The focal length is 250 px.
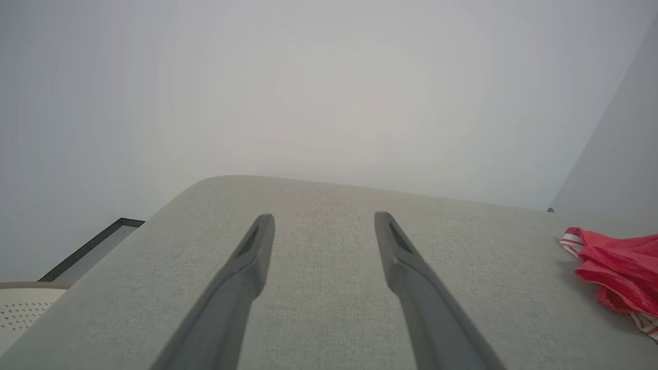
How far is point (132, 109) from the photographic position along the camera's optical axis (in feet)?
2.166

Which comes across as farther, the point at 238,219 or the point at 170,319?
the point at 238,219

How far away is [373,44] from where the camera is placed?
556 mm

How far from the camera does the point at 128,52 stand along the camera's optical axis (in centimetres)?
58.7

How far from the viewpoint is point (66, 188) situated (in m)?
0.672

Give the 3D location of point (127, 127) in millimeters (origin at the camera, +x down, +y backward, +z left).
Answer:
(-139, -686, 554)

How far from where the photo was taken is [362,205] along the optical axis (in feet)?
1.369

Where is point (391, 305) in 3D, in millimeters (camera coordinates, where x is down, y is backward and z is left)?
(133, -259, -67)

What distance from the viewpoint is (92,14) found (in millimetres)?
544

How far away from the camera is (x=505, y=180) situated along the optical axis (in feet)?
2.318

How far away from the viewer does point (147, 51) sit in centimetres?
58.5

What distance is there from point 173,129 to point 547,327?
2.714 ft

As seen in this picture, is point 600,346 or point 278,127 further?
point 278,127

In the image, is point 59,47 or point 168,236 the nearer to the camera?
point 168,236

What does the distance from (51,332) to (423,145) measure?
0.724 m

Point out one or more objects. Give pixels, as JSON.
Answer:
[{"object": "garment", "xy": [617, 273]}]

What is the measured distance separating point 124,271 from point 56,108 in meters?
0.674

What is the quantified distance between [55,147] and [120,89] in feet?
0.827
